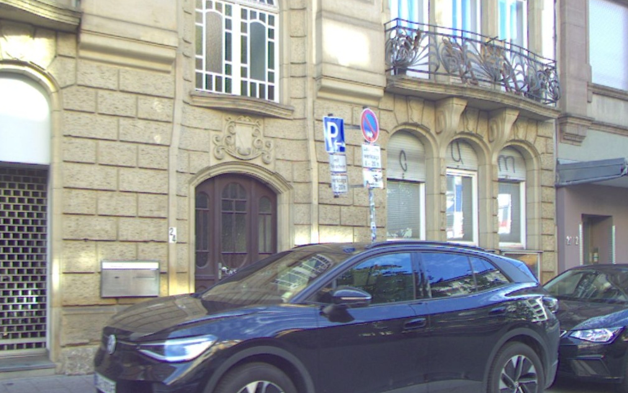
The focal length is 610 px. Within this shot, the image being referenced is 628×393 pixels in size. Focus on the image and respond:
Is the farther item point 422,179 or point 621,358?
point 422,179

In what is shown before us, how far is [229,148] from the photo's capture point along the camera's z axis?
8.88 meters

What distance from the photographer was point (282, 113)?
31.1 ft

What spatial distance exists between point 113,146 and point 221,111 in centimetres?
186

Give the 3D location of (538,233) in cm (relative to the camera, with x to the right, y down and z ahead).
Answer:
(441, 74, 1295)

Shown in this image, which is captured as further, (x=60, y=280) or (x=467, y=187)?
(x=467, y=187)

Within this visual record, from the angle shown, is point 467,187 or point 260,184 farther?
point 467,187

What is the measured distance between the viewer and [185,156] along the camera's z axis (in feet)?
27.7

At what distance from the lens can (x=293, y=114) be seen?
9658 millimetres

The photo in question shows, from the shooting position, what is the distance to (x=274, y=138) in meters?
9.43

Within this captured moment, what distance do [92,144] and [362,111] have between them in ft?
11.3

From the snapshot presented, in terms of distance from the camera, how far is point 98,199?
7.52 m

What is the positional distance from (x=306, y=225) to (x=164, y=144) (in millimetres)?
2568

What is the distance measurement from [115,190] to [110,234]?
549 millimetres

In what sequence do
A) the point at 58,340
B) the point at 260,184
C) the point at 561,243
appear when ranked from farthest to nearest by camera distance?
the point at 561,243
the point at 260,184
the point at 58,340

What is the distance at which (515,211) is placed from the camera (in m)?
13.1

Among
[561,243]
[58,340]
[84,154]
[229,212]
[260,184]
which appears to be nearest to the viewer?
[58,340]

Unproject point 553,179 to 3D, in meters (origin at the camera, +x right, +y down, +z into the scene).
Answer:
(4.77, -0.30, 13.26)

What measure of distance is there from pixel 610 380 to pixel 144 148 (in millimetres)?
6216

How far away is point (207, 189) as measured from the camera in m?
8.84

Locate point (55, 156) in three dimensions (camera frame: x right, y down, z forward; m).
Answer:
(-3.20, -0.50, 7.28)

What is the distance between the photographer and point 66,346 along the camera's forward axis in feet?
22.8

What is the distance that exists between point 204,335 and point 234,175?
5275 millimetres
